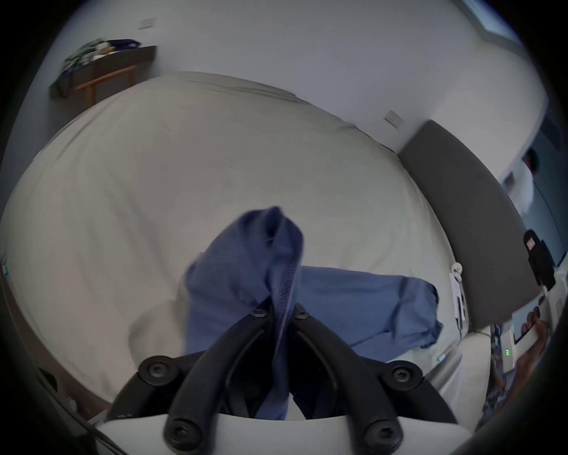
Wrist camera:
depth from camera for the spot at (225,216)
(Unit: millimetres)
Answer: In this image, the depth of the spot at (225,216) is roughly 260mm.
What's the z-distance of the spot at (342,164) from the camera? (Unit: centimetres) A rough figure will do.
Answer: The distance between the lens and the spot at (342,164) is 54cm.
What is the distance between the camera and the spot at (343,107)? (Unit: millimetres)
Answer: The spot at (343,107) appears at a camera distance of 1010mm.
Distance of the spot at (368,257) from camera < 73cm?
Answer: Yes.
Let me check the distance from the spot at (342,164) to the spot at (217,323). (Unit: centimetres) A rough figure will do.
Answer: The segment joining the spot at (342,164) and the spot at (217,323) has a length of 57cm.
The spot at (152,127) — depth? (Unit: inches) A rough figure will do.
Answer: The spot at (152,127) has a depth from the camera of 12in.
